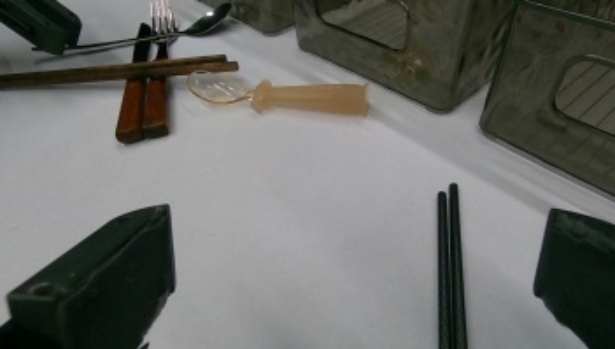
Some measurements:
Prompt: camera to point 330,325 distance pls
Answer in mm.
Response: It's about 152mm away.

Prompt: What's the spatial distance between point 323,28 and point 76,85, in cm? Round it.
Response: Straight line: 21cm.

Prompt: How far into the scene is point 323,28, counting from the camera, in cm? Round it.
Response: Roughly 29cm from the viewpoint.

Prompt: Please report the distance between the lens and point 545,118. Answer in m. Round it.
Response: 0.19m.

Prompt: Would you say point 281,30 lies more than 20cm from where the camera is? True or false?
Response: true

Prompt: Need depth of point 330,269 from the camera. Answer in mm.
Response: Depth: 171mm.

